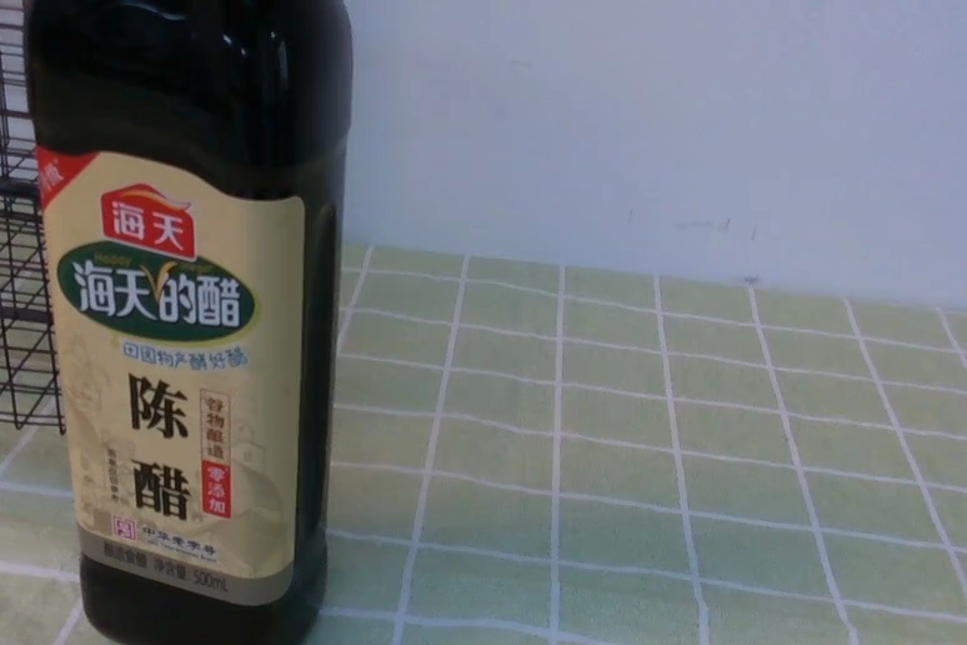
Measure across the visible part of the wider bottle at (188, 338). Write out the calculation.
Actual size ≈ 7.0 cm
Edge pixels: (53, 338), (335, 338)
Size in pixels = 335 − 53 = 282 px
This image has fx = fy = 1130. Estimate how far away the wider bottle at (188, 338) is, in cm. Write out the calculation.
Distance = focal length × actual size ÷ size in pixels = 1130 × 7.0 ÷ 282 = 28.0 cm
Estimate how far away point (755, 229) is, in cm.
57.8
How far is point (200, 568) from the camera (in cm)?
31.5
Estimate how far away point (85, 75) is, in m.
0.238
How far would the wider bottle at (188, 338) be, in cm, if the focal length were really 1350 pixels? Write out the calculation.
Distance = focal length × actual size ÷ size in pixels = 1350 × 7.0 ÷ 282 = 33.5 cm
